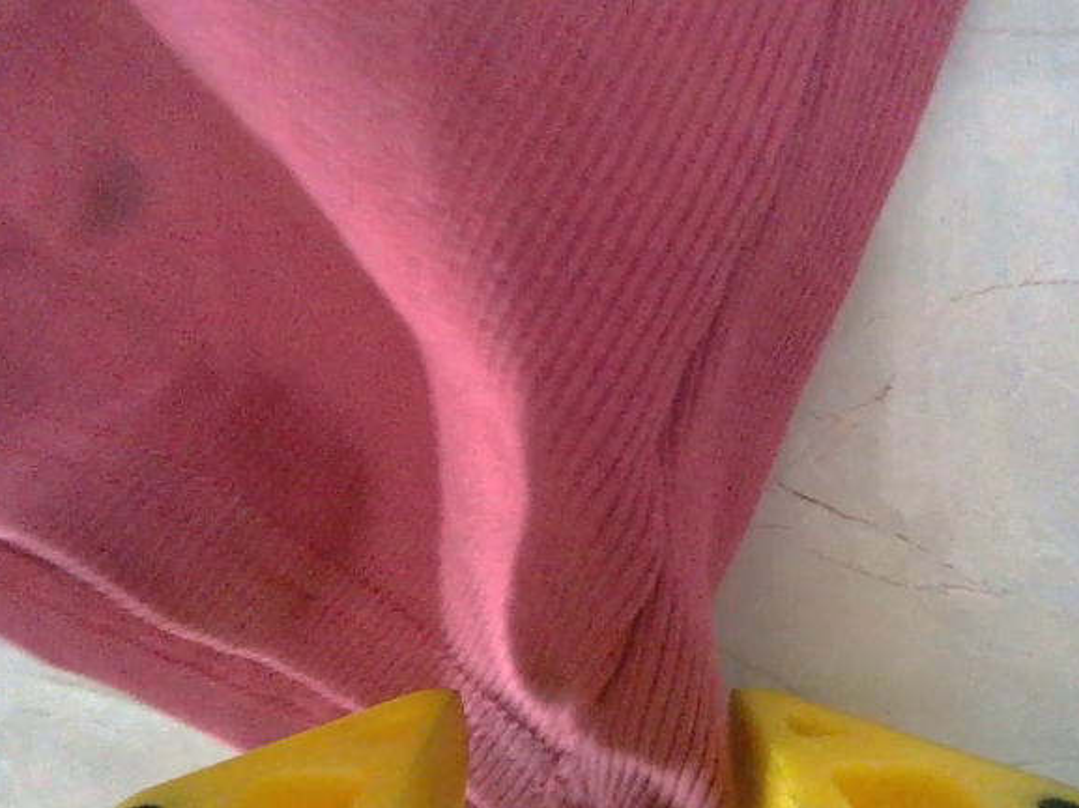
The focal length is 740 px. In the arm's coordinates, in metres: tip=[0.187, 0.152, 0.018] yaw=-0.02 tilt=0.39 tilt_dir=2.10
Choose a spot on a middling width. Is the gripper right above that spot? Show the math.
Middling width: pixel (591, 749)
Going straight down, the gripper lands at: (593, 728)
Offset right in the picture: about 0.001 m
Offset up in the picture: about 0.000 m
Picture right, in the arm's axes = (cos(yaw), sin(yaw)) = (cos(-0.02), sin(-0.02)) = (1.000, -0.020)
Picture up, in the arm's axes = (-sin(yaw), cos(yaw)) = (0.020, 1.000)
Move = offset right * picture right + offset up * picture up = 0.001 * (1.000, -0.020) + 0.000 * (0.020, 1.000) = (0.001, 0.000) m
Goal = tip + move = (0.187, 0.152) + (0.001, 0.000) = (0.188, 0.152) m
Length of the move = sqrt(0.001^2 + 0.000^2) = 0.001 m
Lined up (within 0.02 m)? 0.001 < 0.02, so yes
